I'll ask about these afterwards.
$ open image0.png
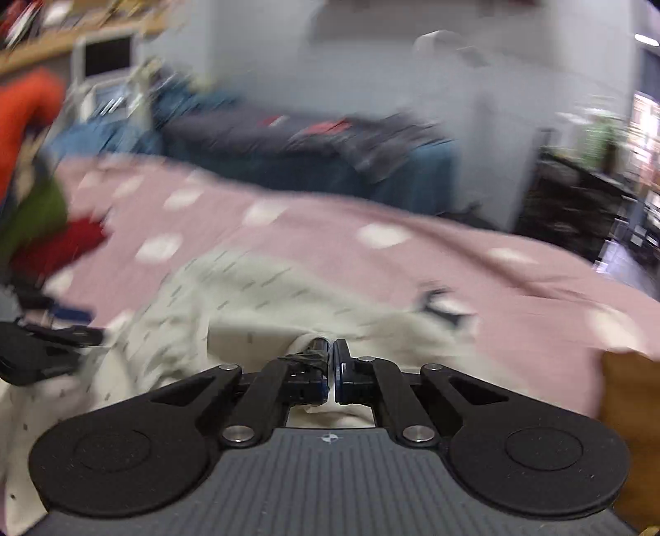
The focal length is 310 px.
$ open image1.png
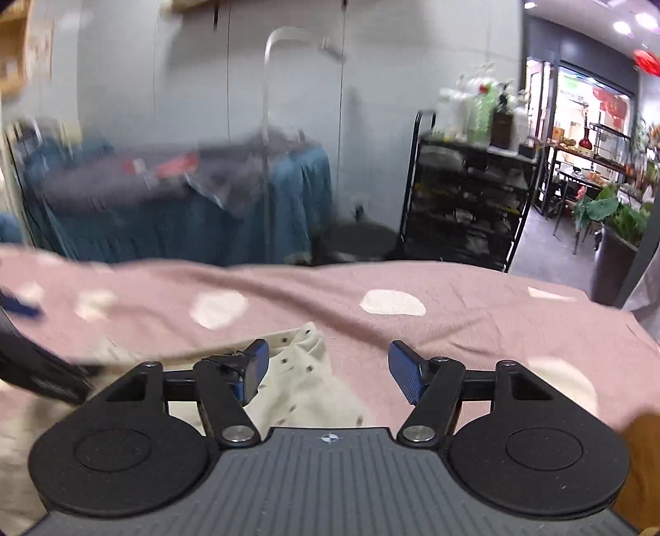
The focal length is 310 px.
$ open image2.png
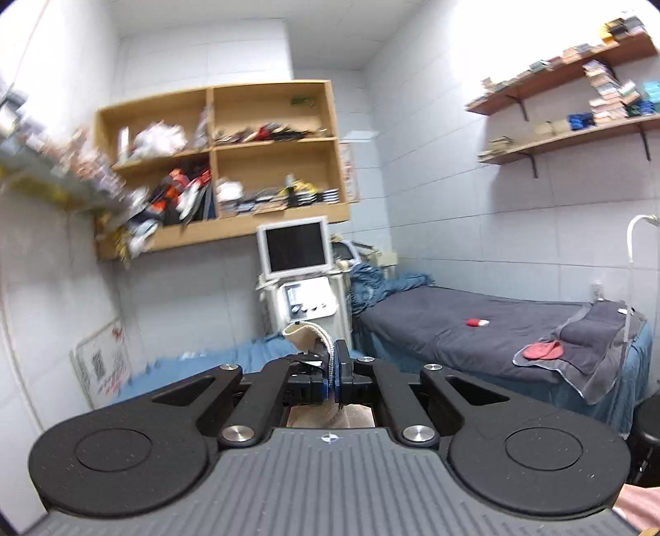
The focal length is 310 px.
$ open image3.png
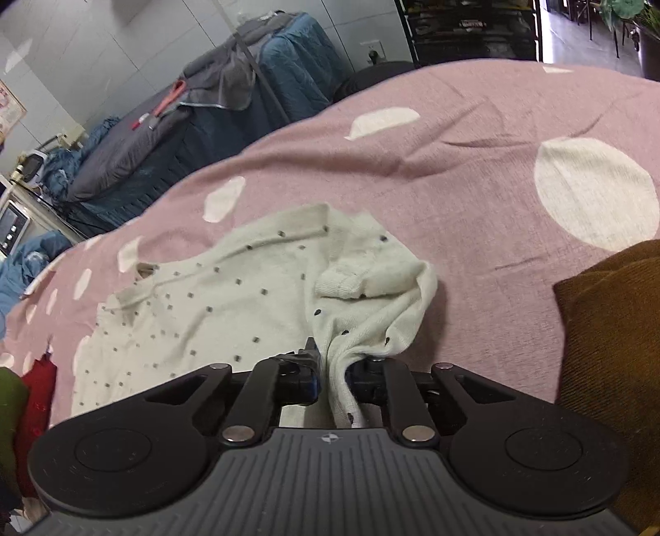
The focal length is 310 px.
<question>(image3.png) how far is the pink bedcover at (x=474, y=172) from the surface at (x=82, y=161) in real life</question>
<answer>That's roughly 2.152 m.</answer>
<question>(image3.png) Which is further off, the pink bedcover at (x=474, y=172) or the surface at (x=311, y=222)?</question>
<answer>Farther: the surface at (x=311, y=222)</answer>
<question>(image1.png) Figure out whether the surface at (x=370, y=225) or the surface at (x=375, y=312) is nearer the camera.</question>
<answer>The surface at (x=375, y=312) is closer to the camera.</answer>
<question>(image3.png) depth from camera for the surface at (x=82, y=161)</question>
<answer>Roughly 1.357 m.</answer>
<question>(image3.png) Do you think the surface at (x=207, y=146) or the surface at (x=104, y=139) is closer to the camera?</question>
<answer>It's the surface at (x=207, y=146).</answer>
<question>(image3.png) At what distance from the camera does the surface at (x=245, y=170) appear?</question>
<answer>Its depth is about 0.329 m.</answer>
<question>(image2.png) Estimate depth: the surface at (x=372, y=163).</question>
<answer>I'd estimate 2.681 m.</answer>
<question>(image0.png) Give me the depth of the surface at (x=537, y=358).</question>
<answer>It's roughly 0.248 m from the lens.</answer>
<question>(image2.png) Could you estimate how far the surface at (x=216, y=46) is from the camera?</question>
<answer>I'd say 1.519 m.</answer>
